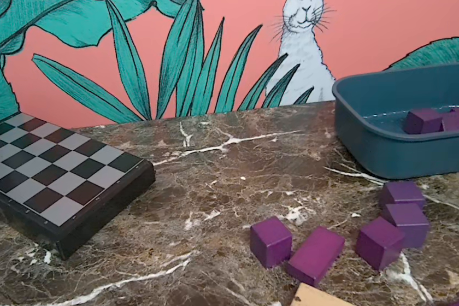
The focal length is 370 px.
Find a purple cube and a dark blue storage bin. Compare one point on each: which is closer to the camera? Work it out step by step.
Purple cube: pixel (270, 234), depth ≈ 34.3 cm
Dark blue storage bin: pixel (379, 97), depth ≈ 53.4 cm
Depths: 34.3 < 53.4
Closer to the camera: purple cube
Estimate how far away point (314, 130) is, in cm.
54.0
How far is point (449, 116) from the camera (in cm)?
49.2
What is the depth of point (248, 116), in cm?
58.2
